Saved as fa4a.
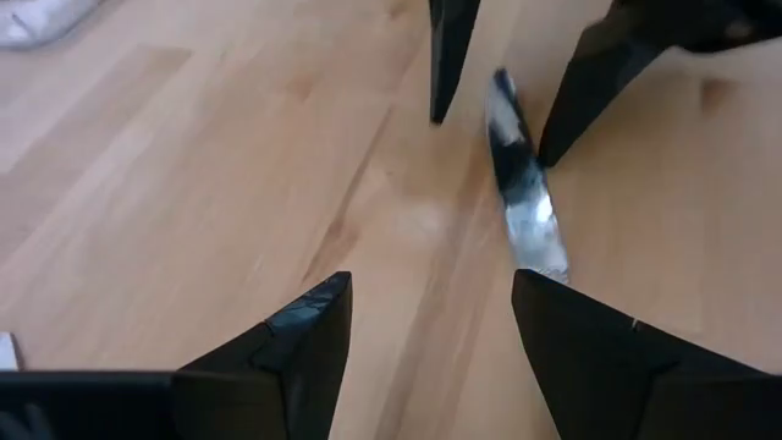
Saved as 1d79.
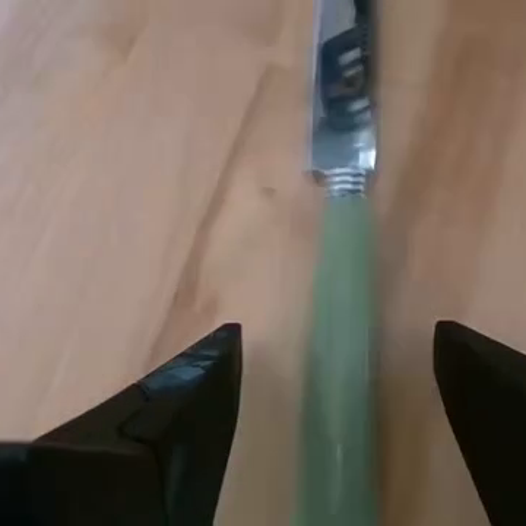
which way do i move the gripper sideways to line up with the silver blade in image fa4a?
right

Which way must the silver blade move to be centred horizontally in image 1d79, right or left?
left

